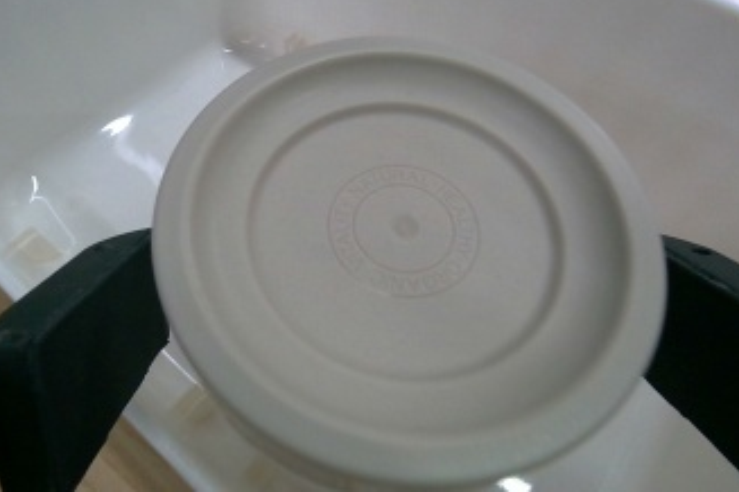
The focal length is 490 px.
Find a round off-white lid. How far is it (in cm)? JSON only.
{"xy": [410, 271], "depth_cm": 7.8}
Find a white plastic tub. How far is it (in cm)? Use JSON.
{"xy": [64, 55], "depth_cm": 16.4}
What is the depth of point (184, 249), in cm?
6.7
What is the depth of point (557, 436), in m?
0.06
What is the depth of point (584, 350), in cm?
6.9
